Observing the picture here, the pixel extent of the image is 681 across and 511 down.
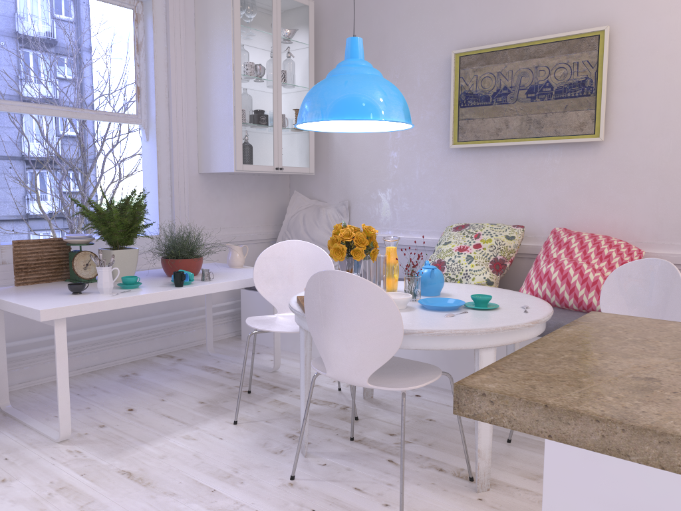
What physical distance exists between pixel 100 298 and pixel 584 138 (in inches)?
108

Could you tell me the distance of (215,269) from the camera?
12.2 feet

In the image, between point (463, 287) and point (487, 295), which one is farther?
point (463, 287)

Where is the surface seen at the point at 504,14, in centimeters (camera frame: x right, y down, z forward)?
(103, -151, 370)

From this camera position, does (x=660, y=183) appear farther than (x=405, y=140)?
No

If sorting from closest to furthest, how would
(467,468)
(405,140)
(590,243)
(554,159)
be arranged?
(467,468)
(590,243)
(554,159)
(405,140)

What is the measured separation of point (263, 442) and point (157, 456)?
452 millimetres

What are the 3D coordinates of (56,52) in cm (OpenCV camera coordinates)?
(-171, -122, 355)

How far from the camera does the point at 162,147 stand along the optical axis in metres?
4.04

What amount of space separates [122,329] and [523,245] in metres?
2.64

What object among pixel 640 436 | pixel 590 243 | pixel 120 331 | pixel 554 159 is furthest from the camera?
pixel 120 331

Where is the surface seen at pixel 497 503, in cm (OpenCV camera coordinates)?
(56, 89, 211)

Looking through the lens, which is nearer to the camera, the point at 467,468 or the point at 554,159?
the point at 467,468

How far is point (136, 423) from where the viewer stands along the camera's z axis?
2828 mm

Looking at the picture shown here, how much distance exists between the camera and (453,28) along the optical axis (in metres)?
3.92

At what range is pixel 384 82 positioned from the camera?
2623mm

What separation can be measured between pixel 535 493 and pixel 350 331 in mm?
942

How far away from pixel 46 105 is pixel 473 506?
319 centimetres

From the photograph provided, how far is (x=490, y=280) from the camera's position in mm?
3415

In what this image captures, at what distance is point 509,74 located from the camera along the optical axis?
3.65m

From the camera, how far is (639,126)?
327 centimetres

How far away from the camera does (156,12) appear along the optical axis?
393cm

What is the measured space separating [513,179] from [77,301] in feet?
8.61
